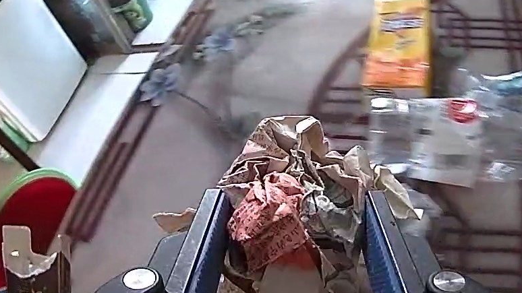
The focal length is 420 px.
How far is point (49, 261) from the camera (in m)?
0.236
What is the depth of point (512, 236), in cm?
26.9
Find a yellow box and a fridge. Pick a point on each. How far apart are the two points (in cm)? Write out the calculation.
Yellow box: at (398, 48), depth ≈ 38.1 cm
Fridge: at (9, 56), depth ≈ 147.4 cm
Offset in the image plane ≈ 129.7 cm
Depth offset = 147.4 - 38.1 = 109.3 cm
Distance = √(offset in the image plane² + depth offset²) = √(129.7² + 109.3²) = 169.6 cm
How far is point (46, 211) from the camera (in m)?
0.591
